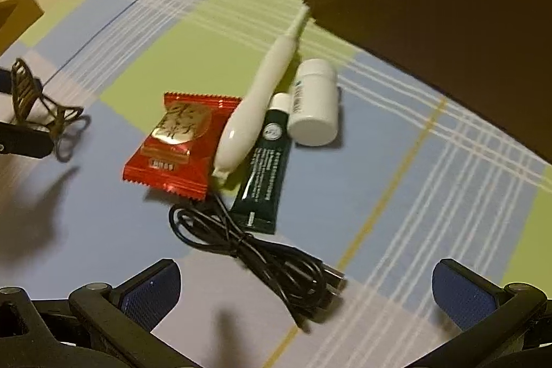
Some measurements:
Q: A sideways reach starts at the small white bottle at x=314, y=118 and ends at the red snack packet at x=175, y=159. Which image direction is that, right or left?
A: left
Q: A box must be placed so both the red snack packet at x=175, y=159 and the small white bottle at x=314, y=118 are to its right in the image. Which one should it sit just beside, the small white bottle at x=314, y=118 or the red snack packet at x=175, y=159?
A: the red snack packet
